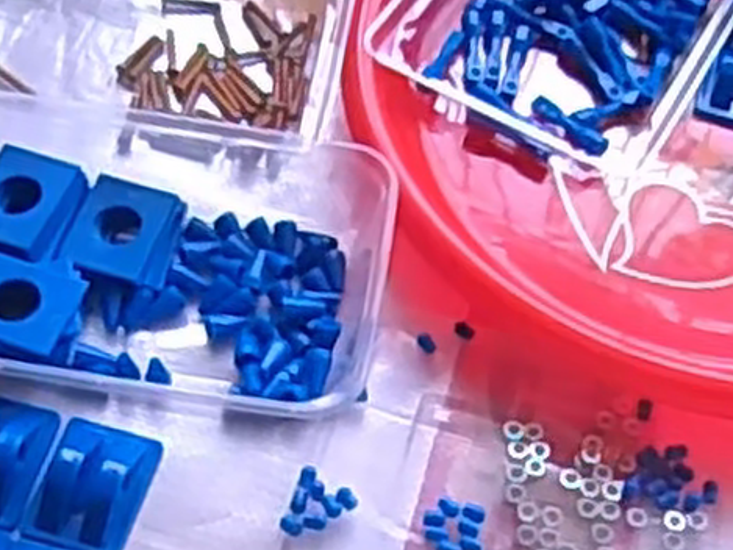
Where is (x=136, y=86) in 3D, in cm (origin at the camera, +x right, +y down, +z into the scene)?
(-9.6, -7.9, 50.5)

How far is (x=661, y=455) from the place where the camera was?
412mm

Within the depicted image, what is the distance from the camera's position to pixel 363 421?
0.422 meters

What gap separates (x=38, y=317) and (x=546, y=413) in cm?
17.9

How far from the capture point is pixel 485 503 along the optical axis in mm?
402

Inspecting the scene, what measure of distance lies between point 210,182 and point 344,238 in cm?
6.0

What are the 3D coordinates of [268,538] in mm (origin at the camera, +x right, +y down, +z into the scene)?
(-32, 86, 395)

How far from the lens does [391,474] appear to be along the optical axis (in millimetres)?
411

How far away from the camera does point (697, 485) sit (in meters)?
0.407

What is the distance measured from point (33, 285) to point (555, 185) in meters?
0.209

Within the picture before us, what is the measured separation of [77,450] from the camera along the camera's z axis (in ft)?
1.300

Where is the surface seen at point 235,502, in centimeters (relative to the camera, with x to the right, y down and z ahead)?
(-4.4, 7.6, 40.3)

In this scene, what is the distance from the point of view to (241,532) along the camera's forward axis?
39.6 cm

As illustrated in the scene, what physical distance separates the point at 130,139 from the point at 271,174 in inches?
2.32

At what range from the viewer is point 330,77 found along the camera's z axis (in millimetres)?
481

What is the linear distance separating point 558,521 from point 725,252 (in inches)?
5.40

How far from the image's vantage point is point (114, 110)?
0.496m

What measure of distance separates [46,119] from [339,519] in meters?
0.208

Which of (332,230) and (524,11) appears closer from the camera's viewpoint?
(332,230)
